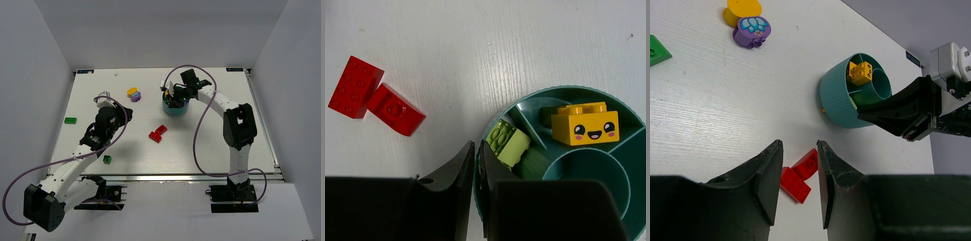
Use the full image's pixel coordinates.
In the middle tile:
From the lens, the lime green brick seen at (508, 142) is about 17cm away.
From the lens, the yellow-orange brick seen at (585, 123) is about 12cm away.
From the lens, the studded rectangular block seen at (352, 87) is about 22cm away.
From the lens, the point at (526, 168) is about 16cm away.
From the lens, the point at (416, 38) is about 23cm away.
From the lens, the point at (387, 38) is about 23cm away.
